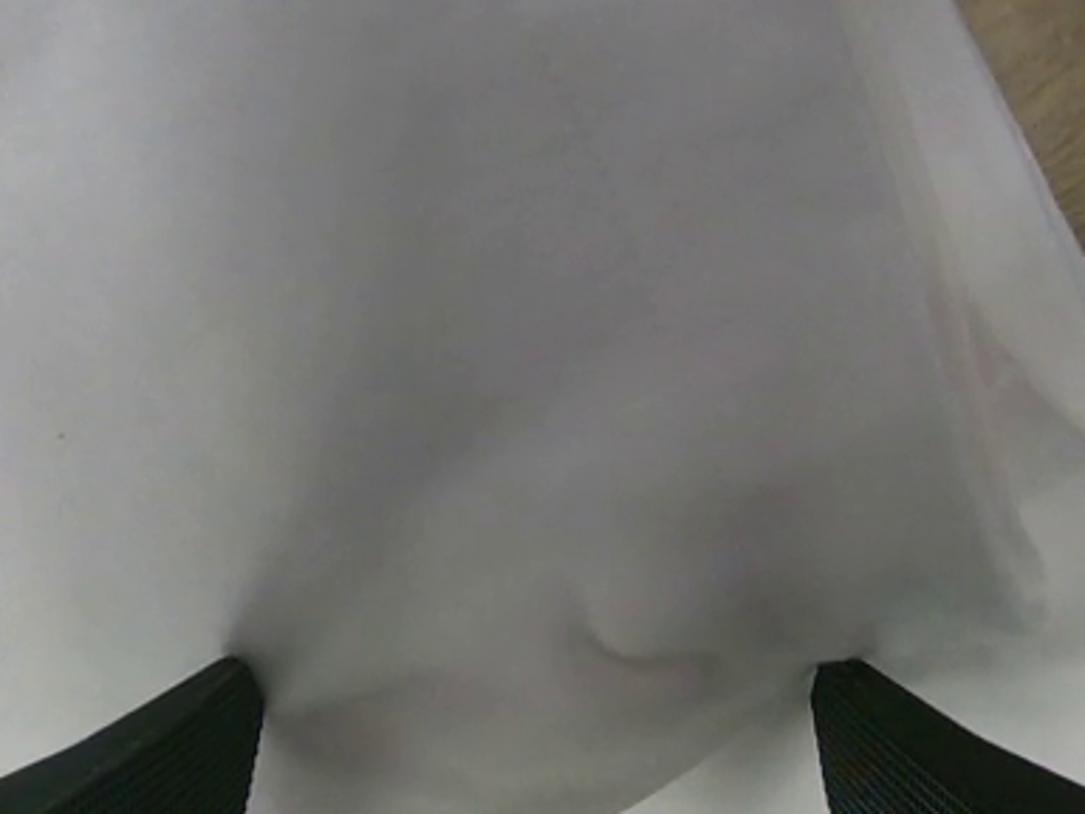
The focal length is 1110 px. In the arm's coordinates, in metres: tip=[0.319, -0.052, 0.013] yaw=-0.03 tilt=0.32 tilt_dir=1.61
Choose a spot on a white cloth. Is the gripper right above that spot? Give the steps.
White cloth: at (399, 275)
Where the gripper would land: (527, 681)
Gap right in the image ≈ -0.012 m
Gap up in the image ≈ 0.057 m
Image right, in the arm's axes = (cos(yaw), sin(yaw)) = (cos(-0.03), sin(-0.03)) = (1.000, -0.030)
Image up, in the arm's axes = (-sin(yaw), cos(yaw)) = (0.030, 1.000)
Move = gap right × image right + gap up × image up = -0.012 × (1.000, -0.030) + 0.057 × (0.030, 1.000) = (-0.010, 0.057) m
Goal = tip + move = (0.319, -0.052) + (-0.010, 0.057) = (0.309, 0.005) m
Distance to move = √((-0.010)² + 0.057²) = 0.058 m
Lined up (within 0.02 m)? 0.058 ≥ 0.02, so no
